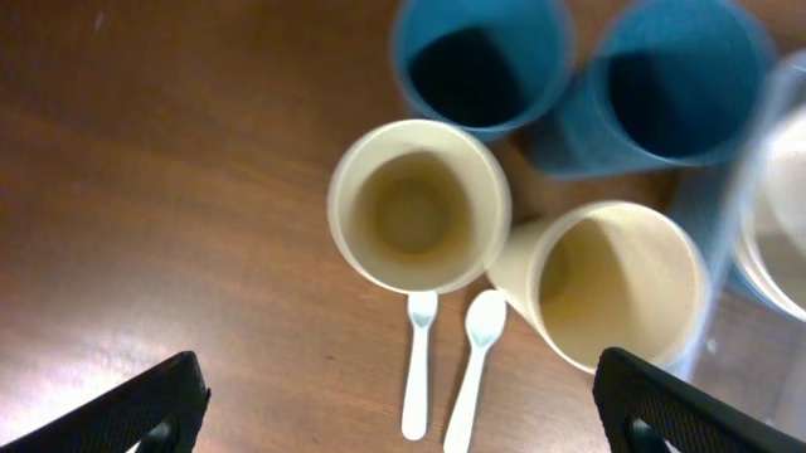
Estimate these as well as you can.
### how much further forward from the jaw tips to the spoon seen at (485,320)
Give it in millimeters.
226 millimeters in the pointing direction.

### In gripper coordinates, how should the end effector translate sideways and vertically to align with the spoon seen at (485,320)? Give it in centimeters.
It's 7.3 centimeters to the right and 16.7 centimeters down.

